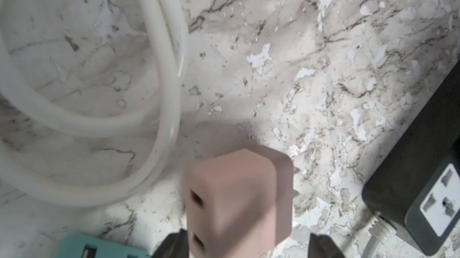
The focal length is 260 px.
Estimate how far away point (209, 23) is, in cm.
12.2
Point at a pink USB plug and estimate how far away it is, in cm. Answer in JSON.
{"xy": [239, 186], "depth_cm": 10.0}
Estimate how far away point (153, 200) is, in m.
0.124
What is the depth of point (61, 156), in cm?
10.8
